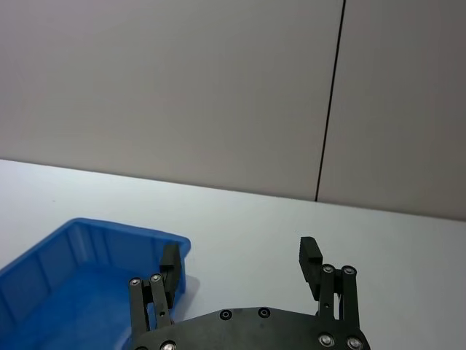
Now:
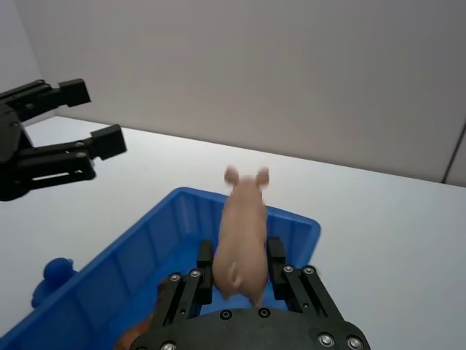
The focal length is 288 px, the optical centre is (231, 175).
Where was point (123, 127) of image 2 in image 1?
[34, 163]
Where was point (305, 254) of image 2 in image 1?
hidden
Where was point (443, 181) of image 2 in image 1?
[316, 199]
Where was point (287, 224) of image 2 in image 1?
[165, 243]
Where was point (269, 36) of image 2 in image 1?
[165, 83]
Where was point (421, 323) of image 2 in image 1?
hidden
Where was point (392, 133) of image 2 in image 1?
[271, 162]
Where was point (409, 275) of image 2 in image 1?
[271, 277]
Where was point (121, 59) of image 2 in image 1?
[30, 98]
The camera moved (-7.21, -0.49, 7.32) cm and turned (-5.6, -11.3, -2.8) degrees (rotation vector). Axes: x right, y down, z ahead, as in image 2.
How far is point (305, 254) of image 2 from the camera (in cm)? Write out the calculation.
Match in image 1: hidden, so can't triangulate
Estimated depth ≈ 25.9 cm
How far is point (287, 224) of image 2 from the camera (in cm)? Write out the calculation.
Match in image 1: (165, 243)
Lens distortion: small
Corrected for the turn = (165, 243) rotated by (5.6, 11.3, 2.8) degrees = (221, 211)
Disparity in x = 221 − 287 = -66 px
Pixels from centre = 221 − 231 = -10 px
Depth = (focal length × move right − pixels from centre × move ahead) / disparity = (288 × (-7.21) − (-10) × 7.32) / (-66) = (-2076.48 − (-73.2)) / (-66) = -2003.28 / (-66) = 30.4 cm
